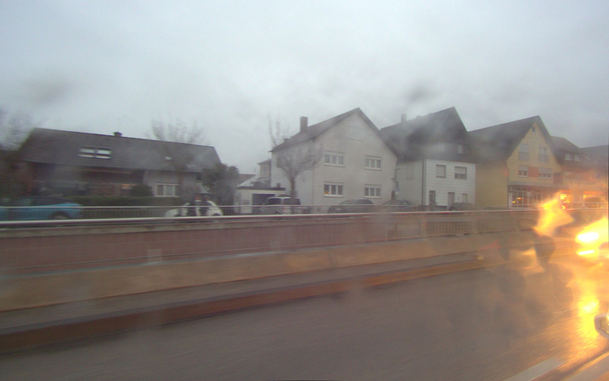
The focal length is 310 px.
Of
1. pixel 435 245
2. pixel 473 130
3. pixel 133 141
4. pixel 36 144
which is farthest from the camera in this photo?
pixel 473 130

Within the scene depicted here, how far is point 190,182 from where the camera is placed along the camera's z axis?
3278cm

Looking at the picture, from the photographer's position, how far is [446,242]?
7.84 metres

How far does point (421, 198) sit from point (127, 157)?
31886mm

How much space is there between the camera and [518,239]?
9.29 meters

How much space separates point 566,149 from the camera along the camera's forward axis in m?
46.5

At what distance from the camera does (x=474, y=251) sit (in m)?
7.48

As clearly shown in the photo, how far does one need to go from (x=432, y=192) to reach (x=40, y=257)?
1420 inches

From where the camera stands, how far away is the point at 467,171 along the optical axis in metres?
39.7

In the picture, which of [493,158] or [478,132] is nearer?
[493,158]

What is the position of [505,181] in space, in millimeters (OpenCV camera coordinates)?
(26055, -1475, 40947)

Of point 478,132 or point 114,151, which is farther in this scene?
point 478,132

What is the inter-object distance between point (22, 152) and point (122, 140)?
24029 millimetres

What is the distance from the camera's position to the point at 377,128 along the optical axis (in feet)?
103

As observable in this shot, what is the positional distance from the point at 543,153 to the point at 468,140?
13.9m

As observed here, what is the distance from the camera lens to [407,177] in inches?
1533

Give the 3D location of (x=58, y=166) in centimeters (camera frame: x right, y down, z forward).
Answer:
(-2142, -215, 2695)

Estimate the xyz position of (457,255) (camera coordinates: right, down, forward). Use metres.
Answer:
(3.61, 1.43, 7.45)

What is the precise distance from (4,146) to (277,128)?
38.1ft

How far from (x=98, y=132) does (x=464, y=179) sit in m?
43.0

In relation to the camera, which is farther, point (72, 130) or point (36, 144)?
point (72, 130)

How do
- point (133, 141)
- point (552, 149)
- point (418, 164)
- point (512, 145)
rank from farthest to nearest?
point (552, 149) > point (512, 145) > point (418, 164) > point (133, 141)

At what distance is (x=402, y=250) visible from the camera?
7093 mm
